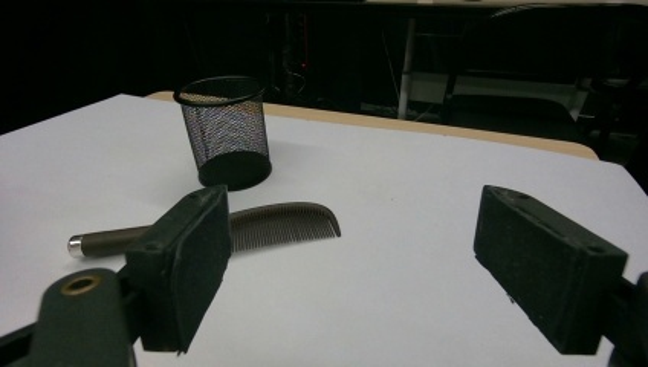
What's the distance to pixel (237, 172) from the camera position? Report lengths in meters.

0.34 m

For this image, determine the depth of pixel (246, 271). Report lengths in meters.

0.26 m

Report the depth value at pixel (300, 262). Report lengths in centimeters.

27 cm

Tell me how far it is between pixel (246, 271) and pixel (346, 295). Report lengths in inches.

3 in

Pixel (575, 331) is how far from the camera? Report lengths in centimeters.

6 cm

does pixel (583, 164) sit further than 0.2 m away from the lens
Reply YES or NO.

YES

